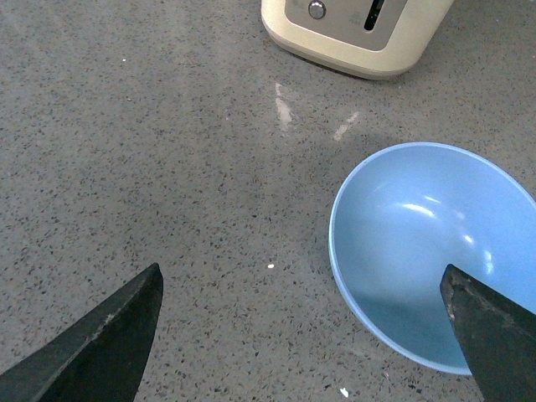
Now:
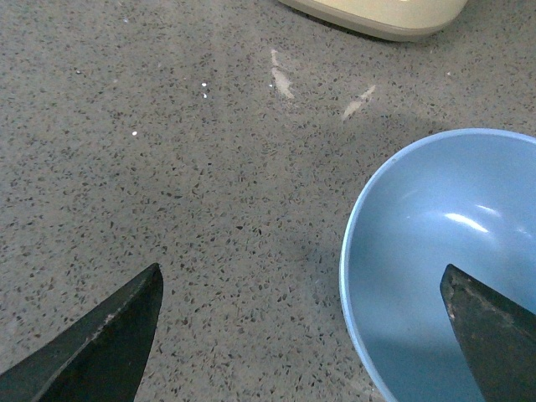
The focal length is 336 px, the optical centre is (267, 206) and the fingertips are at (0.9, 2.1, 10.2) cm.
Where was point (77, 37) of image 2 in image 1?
[128, 73]
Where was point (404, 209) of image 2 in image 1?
[374, 200]
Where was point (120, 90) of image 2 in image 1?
[161, 113]
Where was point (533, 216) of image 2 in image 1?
[467, 205]
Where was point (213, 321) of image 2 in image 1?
[235, 283]
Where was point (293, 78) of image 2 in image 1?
[294, 106]
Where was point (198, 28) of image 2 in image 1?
[221, 67]
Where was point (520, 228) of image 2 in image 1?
[459, 214]
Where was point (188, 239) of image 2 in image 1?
[216, 224]
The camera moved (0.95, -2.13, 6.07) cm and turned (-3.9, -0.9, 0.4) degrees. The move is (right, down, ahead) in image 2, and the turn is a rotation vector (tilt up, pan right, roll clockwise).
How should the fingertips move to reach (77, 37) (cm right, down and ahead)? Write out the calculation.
Match in image 1: (128, 73)
Lens distortion: small
Corrected for the turn = (128, 73) rotated by (3.9, 0.9, -0.4) degrees = (129, 48)
Disparity in x = 129 − 77 = 52 px
Pixels from centre = 129 − 267 = -138 px
Depth = (focal length × move right − pixels from centre × move ahead) ÷ disparity = (336 × 0.95 − (-138) × 6.07) ÷ 52 = (319.2 − (-837.66)) ÷ 52 = 1156.86 ÷ 52 = 22.2 cm
Right of the camera ≈ -12.7 cm
Down from the camera ≈ -11.3 cm
From the fingertips = (right, down, depth) − fingertips = (-12.7, -11.3, 22.2) − (0.9, 2.1, 10.2) = (-13.6, -13.4, 12.0) cm
Between the fingers? no
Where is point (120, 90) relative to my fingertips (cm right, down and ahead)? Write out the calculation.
Match in image 1: (161, 113)
Lens distortion: small
Corrected for the turn = (161, 113) rotated by (3.9, 0.9, -0.4) degrees = (164, 89)
Disparity in x = 164 − 120 = 44 px
Pixels from centre = 164 − 267 = -103 px
Depth = (focal length × move right − pixels from centre × move ahead) ÷ disparity = (336 × 0.95 − (-103) × 6.07) ÷ 44 = (319.2 − (-625.21)) ÷ 44 = 944.41 ÷ 44 = 21.5 cm
Right of the camera ≈ -9.6 cm
Down from the camera ≈ -7.5 cm
From the fingertips = (right, down, depth) − fingertips = (-9.6, -7.5, 21.5) − (0.9, 2.1, 10.2) = (-10.5, -9.6, 11.3) cm
Between the fingers? no
